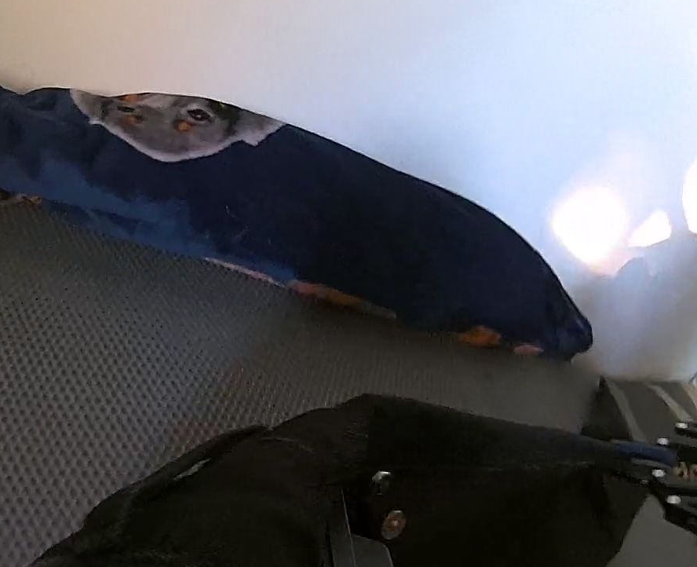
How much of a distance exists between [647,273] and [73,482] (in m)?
0.812

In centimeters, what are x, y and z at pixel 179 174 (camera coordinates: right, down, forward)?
(-10.8, -7.4, 29.9)

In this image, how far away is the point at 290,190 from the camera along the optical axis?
0.340 m

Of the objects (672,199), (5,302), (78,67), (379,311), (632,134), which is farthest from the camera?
(672,199)

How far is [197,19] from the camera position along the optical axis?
0.320 m

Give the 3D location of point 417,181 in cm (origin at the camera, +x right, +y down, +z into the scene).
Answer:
(6.5, -9.6, 43.9)

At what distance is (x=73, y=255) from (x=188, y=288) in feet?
0.296

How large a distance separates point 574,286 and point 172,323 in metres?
0.571

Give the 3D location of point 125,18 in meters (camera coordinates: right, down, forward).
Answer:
(-0.156, -0.209, 0.300)

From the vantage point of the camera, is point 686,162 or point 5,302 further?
point 686,162

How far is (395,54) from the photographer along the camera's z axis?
0.385m

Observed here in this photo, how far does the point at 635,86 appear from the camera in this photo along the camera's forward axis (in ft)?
1.476

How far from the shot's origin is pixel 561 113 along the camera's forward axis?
46.0cm

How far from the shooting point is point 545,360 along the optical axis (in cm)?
65.2

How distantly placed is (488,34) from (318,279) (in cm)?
27.3

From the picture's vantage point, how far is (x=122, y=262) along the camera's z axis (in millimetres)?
327

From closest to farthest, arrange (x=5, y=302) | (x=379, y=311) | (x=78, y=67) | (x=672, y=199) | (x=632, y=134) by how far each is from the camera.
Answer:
(x=5, y=302) → (x=78, y=67) → (x=379, y=311) → (x=632, y=134) → (x=672, y=199)

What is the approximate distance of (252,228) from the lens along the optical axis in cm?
33.8

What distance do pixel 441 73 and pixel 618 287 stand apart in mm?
487

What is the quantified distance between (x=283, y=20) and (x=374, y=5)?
7.4 cm

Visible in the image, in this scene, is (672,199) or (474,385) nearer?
(474,385)

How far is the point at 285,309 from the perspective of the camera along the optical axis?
1.277ft
